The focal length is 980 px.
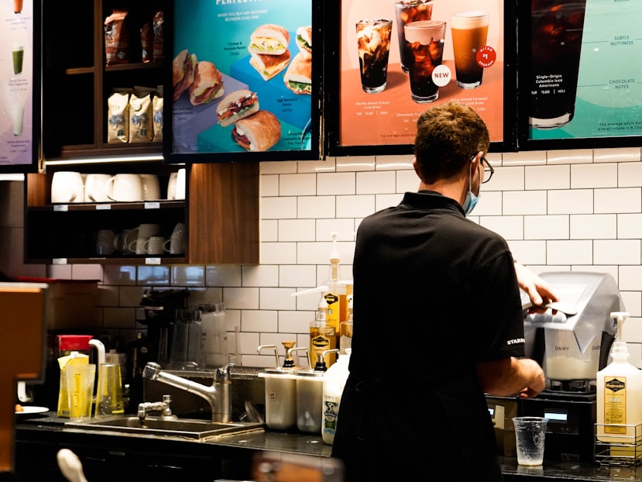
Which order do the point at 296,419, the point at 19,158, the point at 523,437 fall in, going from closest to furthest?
the point at 523,437 < the point at 296,419 < the point at 19,158

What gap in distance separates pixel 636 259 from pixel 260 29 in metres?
1.84

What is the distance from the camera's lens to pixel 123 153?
14.8ft

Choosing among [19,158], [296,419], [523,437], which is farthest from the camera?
[19,158]

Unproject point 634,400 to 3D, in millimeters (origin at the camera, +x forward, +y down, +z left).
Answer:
(3126, 505, -995)

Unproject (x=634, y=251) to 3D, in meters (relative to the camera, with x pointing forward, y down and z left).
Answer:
(3.84, 0.04, -1.22)

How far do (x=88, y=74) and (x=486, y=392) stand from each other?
2.92 meters

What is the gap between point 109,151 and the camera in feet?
14.9

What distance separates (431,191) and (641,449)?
1.20 metres

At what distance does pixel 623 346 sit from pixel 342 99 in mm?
1589

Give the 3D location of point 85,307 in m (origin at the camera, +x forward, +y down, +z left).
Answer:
(4.89, 0.33, 1.17)

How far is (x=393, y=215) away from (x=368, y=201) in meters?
1.73

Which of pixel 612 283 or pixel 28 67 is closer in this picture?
pixel 612 283

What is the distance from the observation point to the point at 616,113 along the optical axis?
368cm

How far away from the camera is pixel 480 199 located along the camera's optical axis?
4115 millimetres

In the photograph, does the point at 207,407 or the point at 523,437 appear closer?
the point at 523,437

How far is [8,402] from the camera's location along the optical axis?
1.43 m

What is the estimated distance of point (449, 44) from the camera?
395 cm

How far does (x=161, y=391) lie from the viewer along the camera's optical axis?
439cm

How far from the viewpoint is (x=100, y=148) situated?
4566 millimetres

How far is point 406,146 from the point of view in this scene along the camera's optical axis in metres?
3.98

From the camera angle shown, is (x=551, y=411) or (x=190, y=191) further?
(x=190, y=191)

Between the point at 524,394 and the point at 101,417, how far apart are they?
7.11 feet
